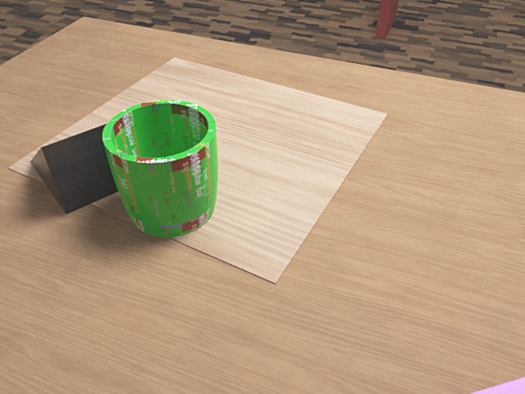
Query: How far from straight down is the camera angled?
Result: 48°
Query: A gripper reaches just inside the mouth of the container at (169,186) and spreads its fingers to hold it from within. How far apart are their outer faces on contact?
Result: 6.6 cm
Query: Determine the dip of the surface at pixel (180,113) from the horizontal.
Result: 90°
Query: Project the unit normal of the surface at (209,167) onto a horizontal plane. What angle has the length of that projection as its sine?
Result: 89°
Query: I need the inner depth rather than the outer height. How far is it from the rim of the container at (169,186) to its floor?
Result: 6.4 cm
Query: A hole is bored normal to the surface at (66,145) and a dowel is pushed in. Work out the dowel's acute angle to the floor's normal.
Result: 90°
